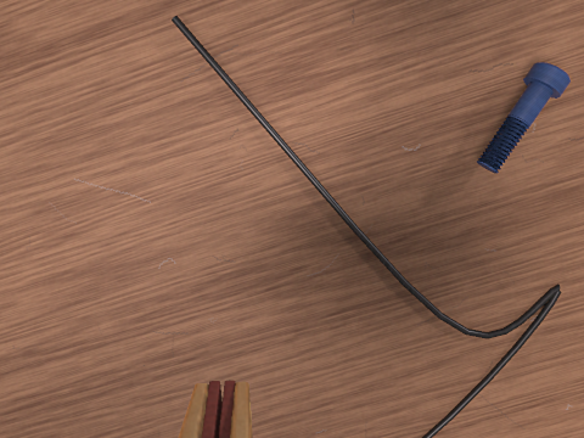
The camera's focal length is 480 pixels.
**Question:** Please report the distance between the lens and the bolt at (524, 112). Measure in centimetres. Number only.
**Answer:** 19.0

**Question:** How far is pixel (24, 90) located from the bolt at (524, 112) (centimetres)? Number only.
**Answer:** 20.5

**Question:** Looking at this photo, what's the depth of pixel (267, 104) (centimetres)? Number only.
**Answer:** 20.2

**Question:** Please tell me the depth of pixel (197, 130) as seen from the camera. Measure in centimetres. Number only.
**Answer:** 20.4

**Question:** Estimate how far pixel (462, 82) lies from pixel (147, 312) in the physical scene. Measure in centimetres. Number only.
**Answer:** 17.1

**Question:** Less than 12 centimeters from the camera: is that where pixel (462, 82) is? Yes or no?
**Answer:** no

**Question:** I need to know if pixel (27, 226) is closer than 40 centimeters to the camera. Yes or no?
**Answer:** yes

**Question:** How far is pixel (147, 312) from where the picture was taken (centimetres)? Number only.
**Answer:** 22.0

